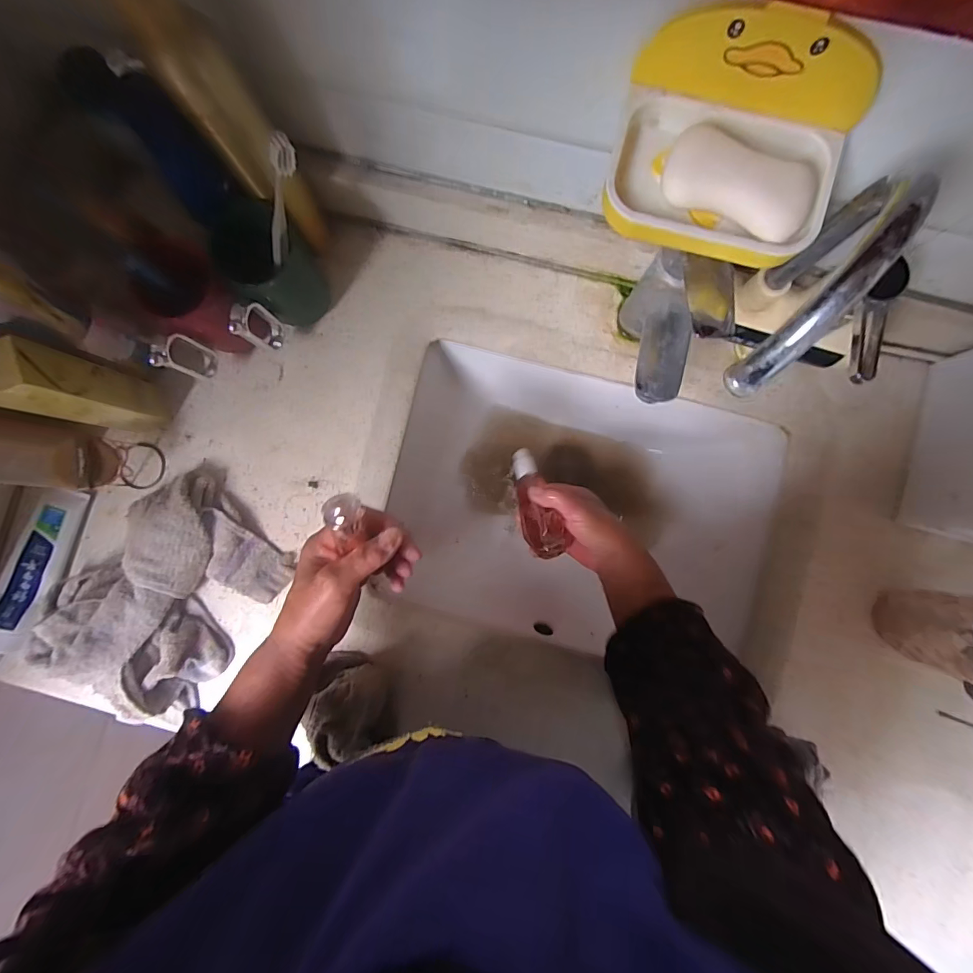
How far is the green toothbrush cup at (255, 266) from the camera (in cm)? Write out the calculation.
Edge pixels: (221, 214), (323, 317)
True size ≈ 13.8 cm
Apparent size = √((323 − 221)² + (317 − 214)²) = 145 px
Focal length ≈ 440 px
Distance = focal length × true size / apparent size = 440 × 13.8 / 145 = 41.9 cm
